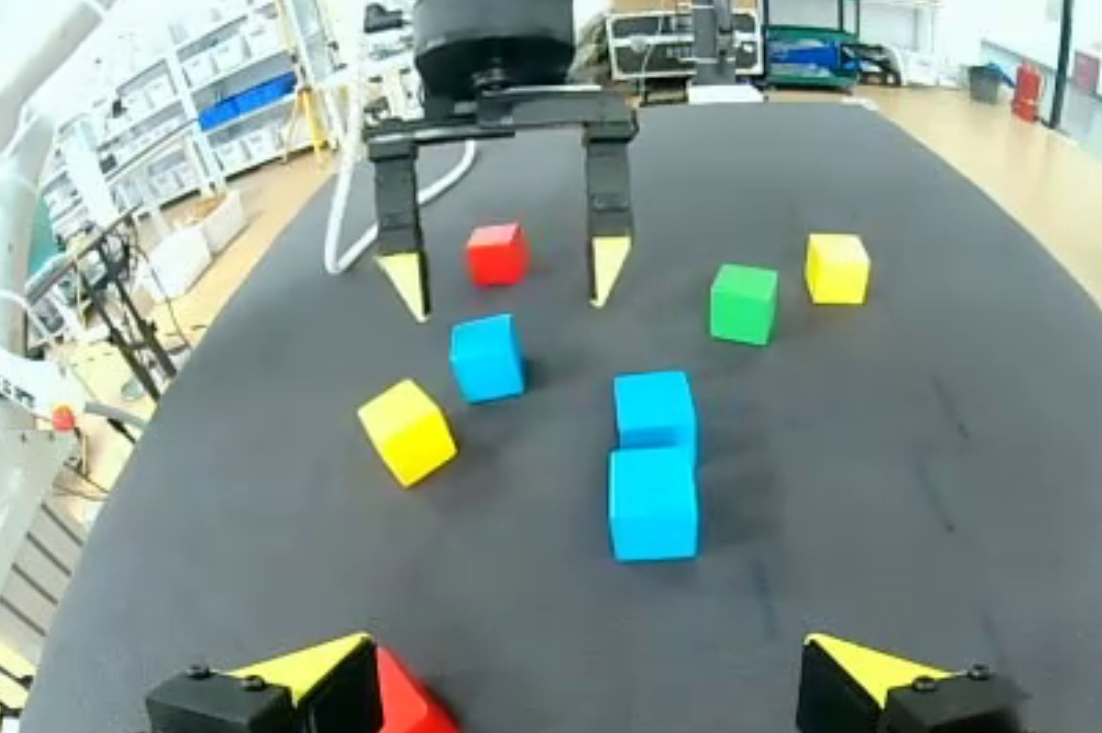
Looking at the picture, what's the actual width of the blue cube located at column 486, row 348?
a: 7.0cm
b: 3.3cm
b
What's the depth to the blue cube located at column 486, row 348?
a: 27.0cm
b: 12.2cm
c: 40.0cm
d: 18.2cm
a
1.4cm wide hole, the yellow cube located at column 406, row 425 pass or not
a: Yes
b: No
b
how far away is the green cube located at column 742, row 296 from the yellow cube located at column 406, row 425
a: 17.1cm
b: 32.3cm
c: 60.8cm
a
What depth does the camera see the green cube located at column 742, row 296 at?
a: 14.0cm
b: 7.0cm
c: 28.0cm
c
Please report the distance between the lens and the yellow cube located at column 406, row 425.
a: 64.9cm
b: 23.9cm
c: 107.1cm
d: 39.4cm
b
